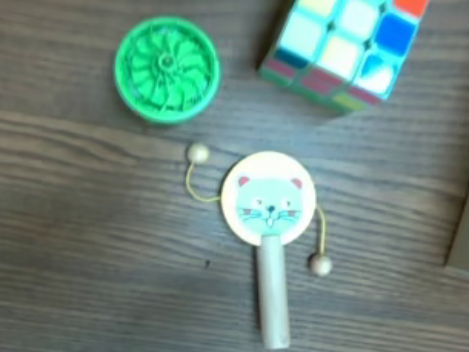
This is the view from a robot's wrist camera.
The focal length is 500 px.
Which should a helper touch first if told to work through the objects from left to right in this photo, the green toy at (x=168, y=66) or the cube at (x=335, y=59)? -> The green toy.
If the cube at (x=335, y=59) slid sideways at a constant speed, which way, right or left, would get it out of the photo sooner? -> Right.
